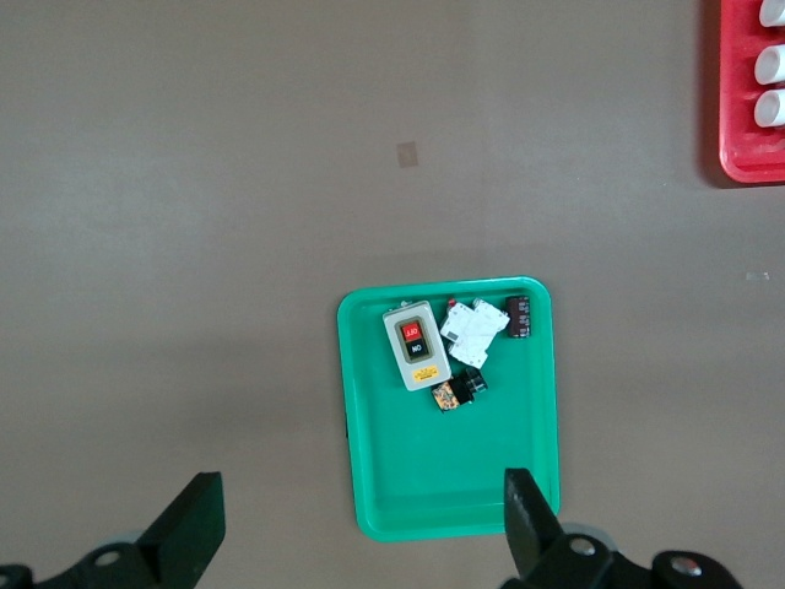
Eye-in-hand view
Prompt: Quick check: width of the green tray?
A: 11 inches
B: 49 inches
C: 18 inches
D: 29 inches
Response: A

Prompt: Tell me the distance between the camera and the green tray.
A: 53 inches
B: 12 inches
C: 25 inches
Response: C

